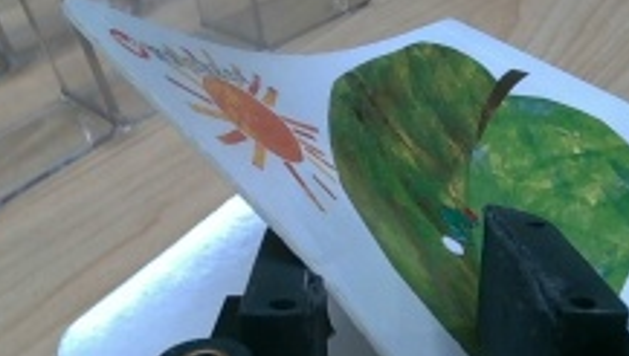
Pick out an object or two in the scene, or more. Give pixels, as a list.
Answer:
- cover [421,151]

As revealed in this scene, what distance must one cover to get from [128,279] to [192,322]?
0.030 metres

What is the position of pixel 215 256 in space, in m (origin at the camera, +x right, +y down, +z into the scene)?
(-0.033, 0.027, 0.211)

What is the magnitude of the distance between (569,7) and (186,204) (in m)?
0.220

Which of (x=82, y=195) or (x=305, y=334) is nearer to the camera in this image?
(x=305, y=334)

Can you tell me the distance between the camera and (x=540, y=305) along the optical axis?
7.3 centimetres

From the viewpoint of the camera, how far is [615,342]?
69mm

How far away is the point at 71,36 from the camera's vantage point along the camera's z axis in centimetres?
25.2

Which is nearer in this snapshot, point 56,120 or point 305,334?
point 305,334

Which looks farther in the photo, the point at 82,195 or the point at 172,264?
the point at 82,195

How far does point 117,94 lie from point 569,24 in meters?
0.219

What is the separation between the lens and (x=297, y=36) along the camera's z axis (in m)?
0.329

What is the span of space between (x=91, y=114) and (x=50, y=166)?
33mm

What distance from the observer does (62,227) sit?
0.772 ft

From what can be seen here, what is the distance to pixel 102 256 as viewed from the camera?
0.222 meters

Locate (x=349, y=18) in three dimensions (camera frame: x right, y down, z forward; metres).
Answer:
(0.019, -0.083, 0.339)

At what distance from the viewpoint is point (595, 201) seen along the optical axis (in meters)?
0.170

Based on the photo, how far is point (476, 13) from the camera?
0.330m
